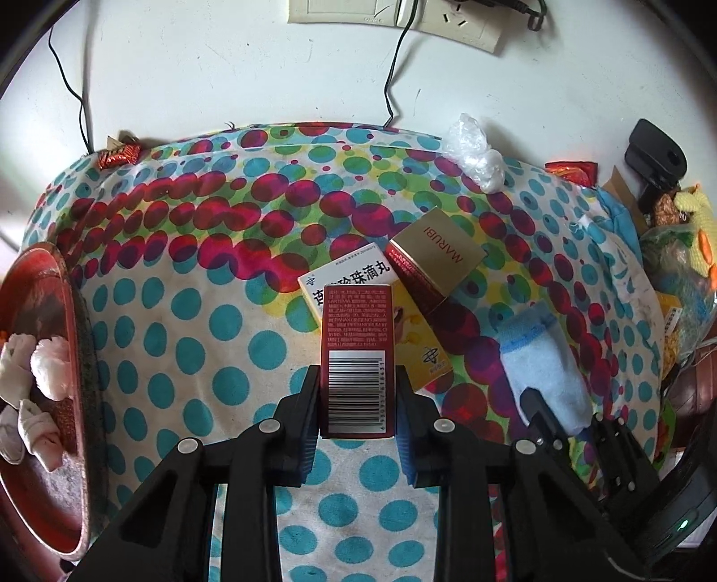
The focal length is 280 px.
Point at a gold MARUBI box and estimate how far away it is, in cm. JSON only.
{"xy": [437, 255], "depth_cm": 14.4}
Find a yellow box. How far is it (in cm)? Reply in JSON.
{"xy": [426, 353], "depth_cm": 14.0}
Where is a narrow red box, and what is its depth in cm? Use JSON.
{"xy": [357, 353], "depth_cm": 10.1}
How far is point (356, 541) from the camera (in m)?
0.126
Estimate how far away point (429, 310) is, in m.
0.155
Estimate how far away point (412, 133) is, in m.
0.238
